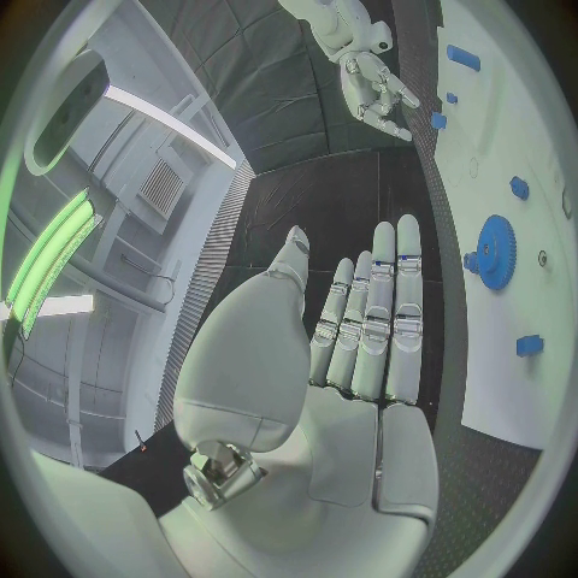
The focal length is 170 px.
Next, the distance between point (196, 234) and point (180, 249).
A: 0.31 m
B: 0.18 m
A
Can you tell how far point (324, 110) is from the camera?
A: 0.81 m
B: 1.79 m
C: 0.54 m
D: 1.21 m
A
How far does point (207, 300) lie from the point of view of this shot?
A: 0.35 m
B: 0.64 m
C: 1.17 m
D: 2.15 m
C
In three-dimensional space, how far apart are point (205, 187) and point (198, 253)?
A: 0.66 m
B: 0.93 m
B
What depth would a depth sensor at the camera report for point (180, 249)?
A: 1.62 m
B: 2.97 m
A
